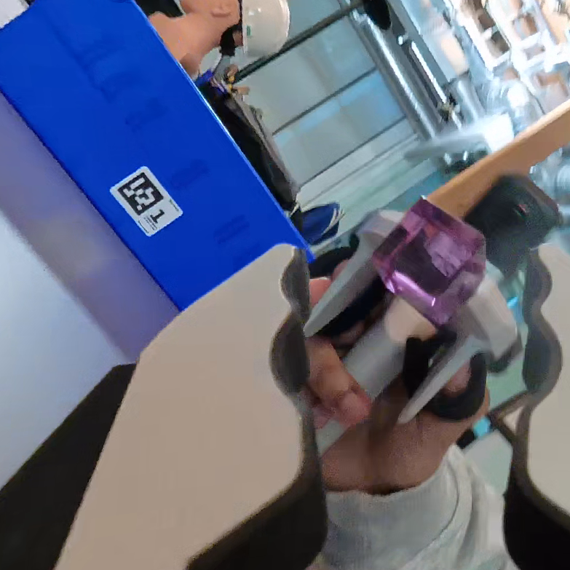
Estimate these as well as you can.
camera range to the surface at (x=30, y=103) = 434mm.
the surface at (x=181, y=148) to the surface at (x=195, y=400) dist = 363mm.
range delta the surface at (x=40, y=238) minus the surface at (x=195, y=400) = 239mm.
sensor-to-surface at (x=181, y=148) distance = 432mm.
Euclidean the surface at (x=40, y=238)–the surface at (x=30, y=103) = 147mm.
